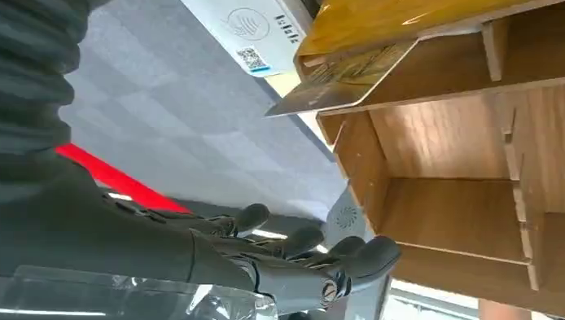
**Question:** is the camera less than 50 cm away from the white card sensor @ (247, 20)
A: No B: Yes
**Answer:** B

**Question:** How far does the camera sit from the surface at (545, 288)?
A: 18.8 cm B: 68.4 cm C: 44.5 cm D: 28.9 cm
**Answer:** A

**Question:** Please report the distance between the lens and the surface at (552, 170).
A: 9.6 cm B: 19.2 cm C: 13.5 cm
**Answer:** B

